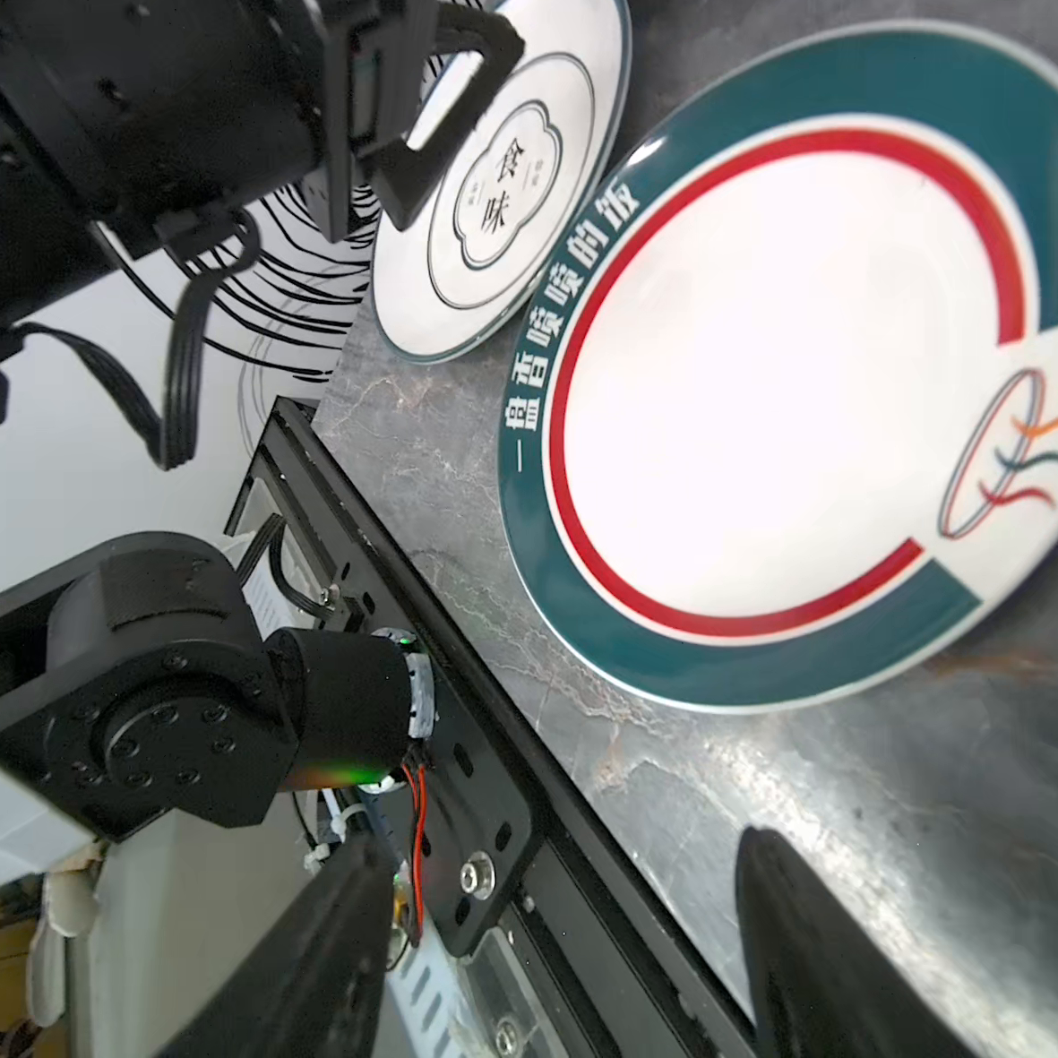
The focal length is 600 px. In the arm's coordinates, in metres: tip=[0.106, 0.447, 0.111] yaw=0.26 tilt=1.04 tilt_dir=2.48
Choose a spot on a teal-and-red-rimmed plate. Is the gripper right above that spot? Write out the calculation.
Teal-and-red-rimmed plate: at (827, 354)
Where the gripper would land: (837, 802)
Gap right in the image ~ 0.015 m
Gap up in the image ~ 0.120 m
Image right, in the arm's axes = (cos(yaw), sin(yaw)) = (cos(0.26), sin(0.26)) = (0.966, 0.257)
Image up, in the arm's axes = (-sin(yaw), cos(yaw)) = (-0.257, 0.966)
Move = gap right * image right + gap up * image up = 0.015 * (0.966, 0.257) + 0.120 * (-0.257, 0.966) = (-0.016, 0.120) m
New position = tip + move = (0.106, 0.447) + (-0.016, 0.120) = (0.090, 0.567) m
Length of the move = sqrt((-0.016)**2 + 0.120**2) = 0.121 m
Lined up (within 0.02 m)? 0.121 >= 0.02, so no
